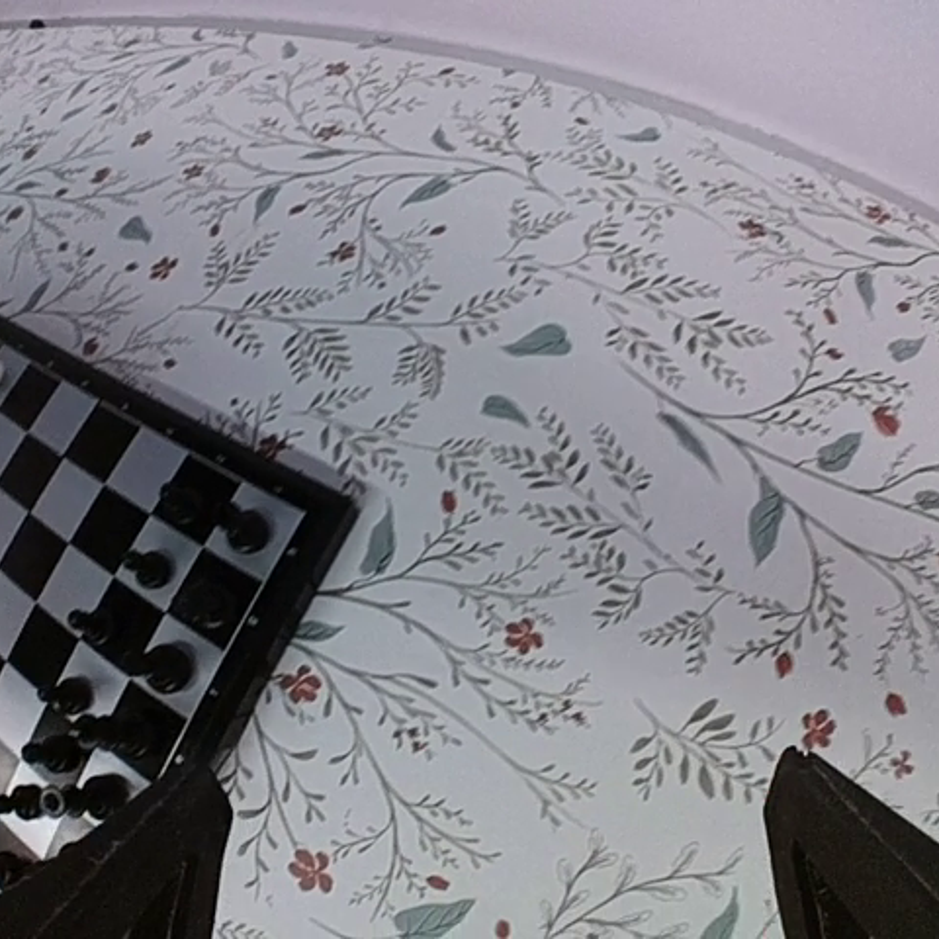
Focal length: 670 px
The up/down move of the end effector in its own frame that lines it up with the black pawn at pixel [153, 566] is 0.06 metres down.
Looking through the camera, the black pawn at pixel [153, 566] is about 0.25 metres away.
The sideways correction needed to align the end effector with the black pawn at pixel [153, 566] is 0.13 metres to the left.
